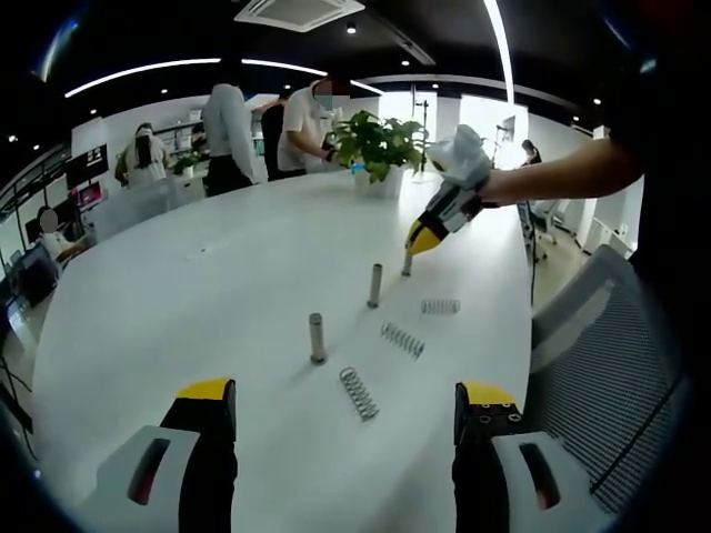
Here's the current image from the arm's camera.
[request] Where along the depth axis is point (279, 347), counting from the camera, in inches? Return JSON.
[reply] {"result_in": 9.3}
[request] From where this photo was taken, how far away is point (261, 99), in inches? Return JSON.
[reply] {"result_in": 146.8}
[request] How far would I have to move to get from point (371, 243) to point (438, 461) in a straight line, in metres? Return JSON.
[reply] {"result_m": 0.392}
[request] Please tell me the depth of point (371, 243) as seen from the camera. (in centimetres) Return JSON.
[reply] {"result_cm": 46.2}
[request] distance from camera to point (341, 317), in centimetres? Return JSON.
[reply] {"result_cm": 28.0}
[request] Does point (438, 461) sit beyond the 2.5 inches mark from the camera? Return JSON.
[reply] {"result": true}
